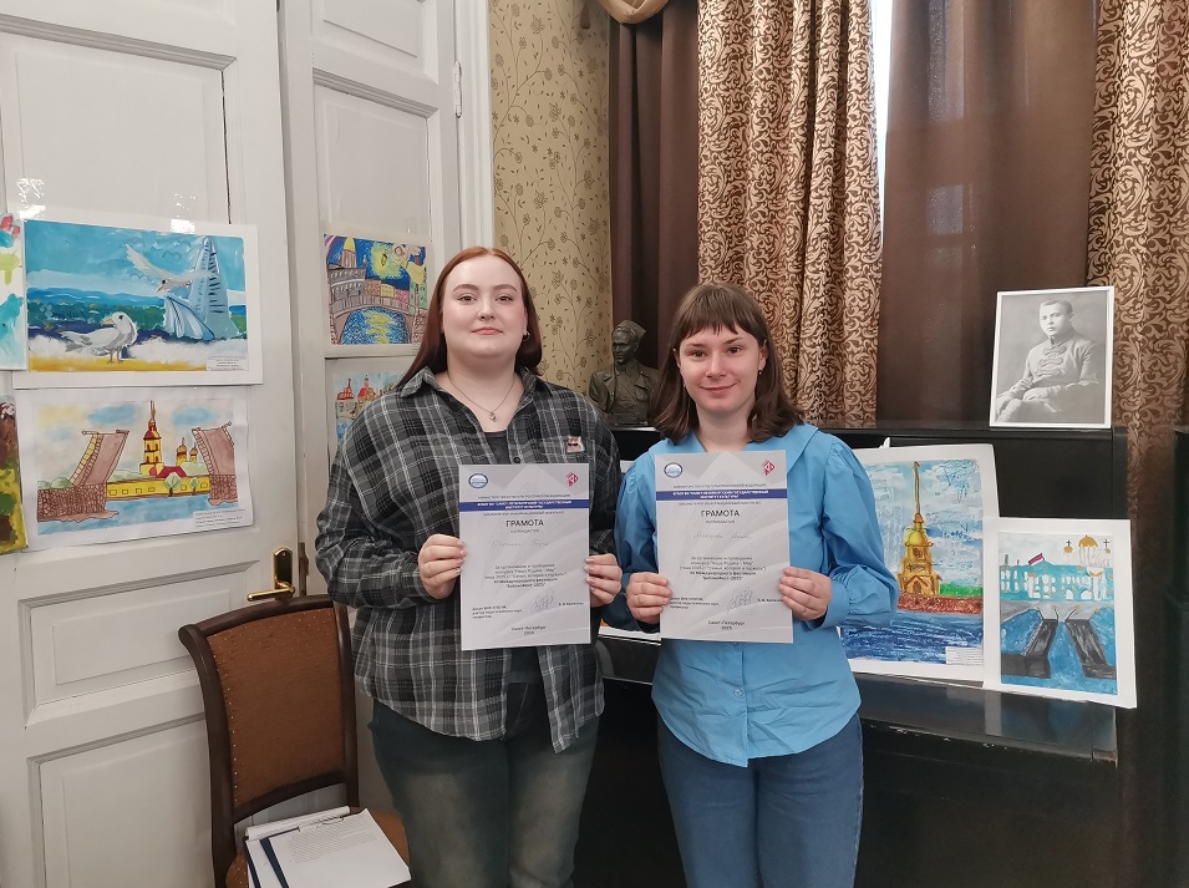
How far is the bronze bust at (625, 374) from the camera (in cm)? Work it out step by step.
Edges: (632, 320), (614, 425)
Physical span ≈ 27.2 cm
Apparent span = sqrt((632 - 614)^2 + (425 - 320)^2) = 107 px
Focal length ≈ 890 px
Distance from the camera = focal length * physical span / apparent span = 890 * 27.2 / 107 = 226.2 cm
